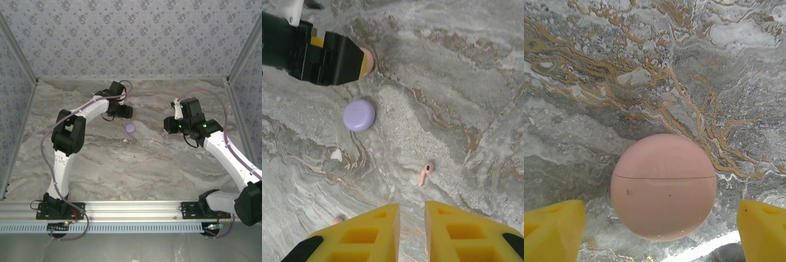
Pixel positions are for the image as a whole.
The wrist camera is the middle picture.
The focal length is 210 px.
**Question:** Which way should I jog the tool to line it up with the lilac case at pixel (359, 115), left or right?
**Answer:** left

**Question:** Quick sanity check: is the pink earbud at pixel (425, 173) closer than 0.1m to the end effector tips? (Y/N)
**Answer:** N

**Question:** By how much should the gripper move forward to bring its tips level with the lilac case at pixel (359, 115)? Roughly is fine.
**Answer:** 22cm

